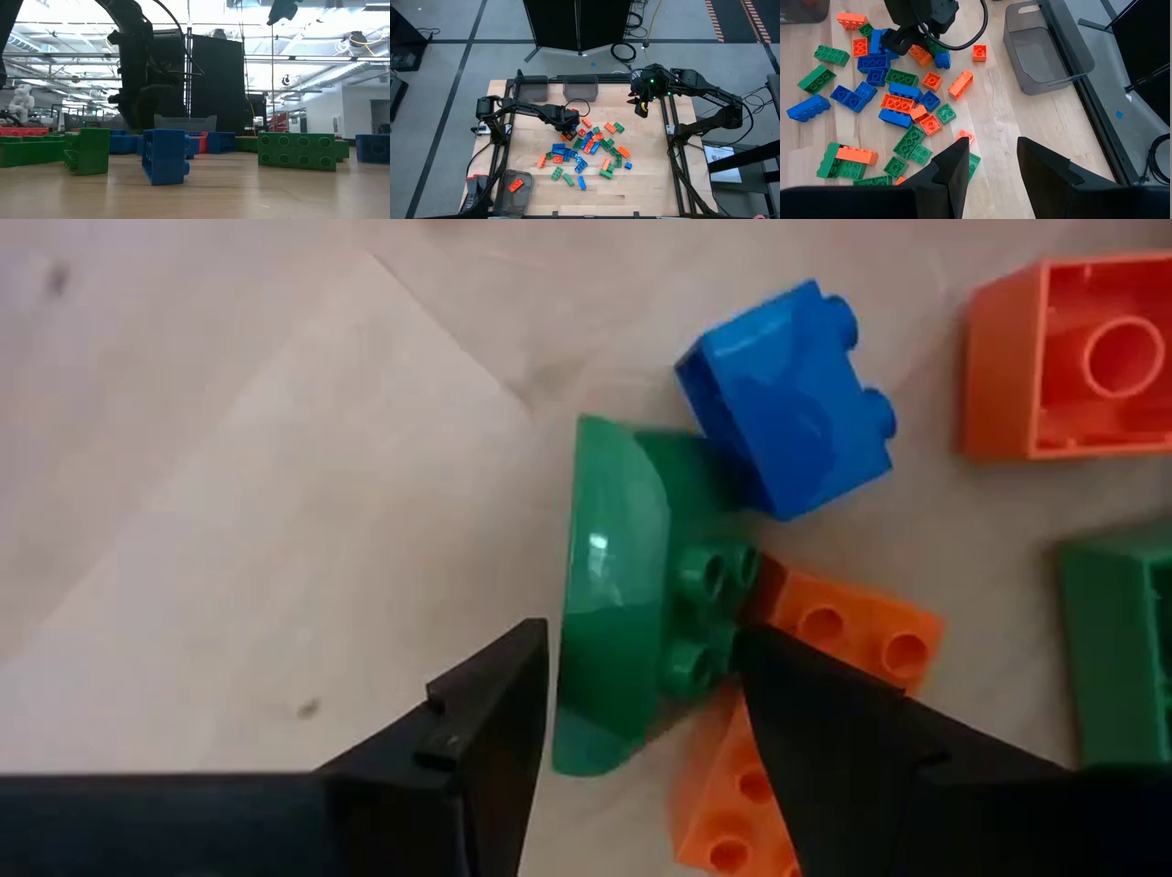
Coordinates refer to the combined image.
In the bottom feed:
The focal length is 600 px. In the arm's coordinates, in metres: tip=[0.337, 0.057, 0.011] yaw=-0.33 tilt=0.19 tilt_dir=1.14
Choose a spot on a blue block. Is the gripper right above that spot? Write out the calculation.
Blue block: at (789, 393)
Where the gripper would land: (646, 656)
Gap right in the picture ≈ 0.019 m
Gap up in the picture ≈ 0.046 m
Picture right, in the arm's axes = (cos(yaw), sin(yaw)) = (cos(-0.33), sin(-0.33)) = (0.946, -0.324)
Picture up, in the arm's axes = (-sin(yaw), cos(yaw)) = (0.324, 0.946)
Move = gap right × picture right + gap up × picture up = 0.019 × (0.946, -0.324) + 0.046 × (0.324, 0.946) = (0.033, 0.037) m
Target = tip + move = (0.337, 0.057) + (0.033, 0.037) = (0.370, 0.094) m
Length of the move = √(0.033² + 0.037²) = 0.050 m
Lined up (within 0.02 m)? 0.050 ≥ 0.02, so no
